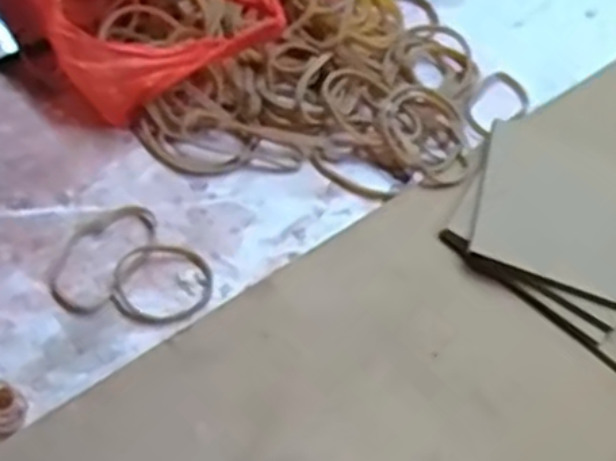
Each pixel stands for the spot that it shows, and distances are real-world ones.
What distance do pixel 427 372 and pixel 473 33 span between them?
27.4 cm

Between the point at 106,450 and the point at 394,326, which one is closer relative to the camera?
the point at 106,450

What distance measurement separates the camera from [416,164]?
0.555 meters

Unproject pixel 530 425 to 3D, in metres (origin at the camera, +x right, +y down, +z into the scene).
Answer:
(0.114, 0.101, 0.479)

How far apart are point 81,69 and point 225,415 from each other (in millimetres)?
213

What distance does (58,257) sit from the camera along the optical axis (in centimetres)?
46.2

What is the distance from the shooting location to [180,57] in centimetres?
51.0

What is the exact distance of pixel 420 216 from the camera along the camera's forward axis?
531 mm

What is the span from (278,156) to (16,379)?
20.6 centimetres

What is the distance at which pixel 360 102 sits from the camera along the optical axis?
0.569 m

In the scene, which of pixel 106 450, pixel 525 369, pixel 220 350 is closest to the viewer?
pixel 106 450

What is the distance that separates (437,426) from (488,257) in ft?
0.353

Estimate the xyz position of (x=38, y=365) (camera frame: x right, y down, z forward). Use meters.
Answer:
(-0.133, 0.067, 0.430)

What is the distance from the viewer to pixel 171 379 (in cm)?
42.9

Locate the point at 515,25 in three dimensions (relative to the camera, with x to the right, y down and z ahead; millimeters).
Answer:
(146, -147, 656)

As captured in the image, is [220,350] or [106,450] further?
[220,350]

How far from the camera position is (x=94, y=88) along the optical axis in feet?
1.660

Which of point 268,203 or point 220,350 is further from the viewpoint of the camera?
point 268,203

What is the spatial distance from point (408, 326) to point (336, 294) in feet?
0.139

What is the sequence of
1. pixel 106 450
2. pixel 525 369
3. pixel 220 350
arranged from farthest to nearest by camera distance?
pixel 525 369
pixel 220 350
pixel 106 450

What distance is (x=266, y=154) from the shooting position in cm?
53.6

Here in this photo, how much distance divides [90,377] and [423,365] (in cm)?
17.3

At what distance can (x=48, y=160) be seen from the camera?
1.628 feet
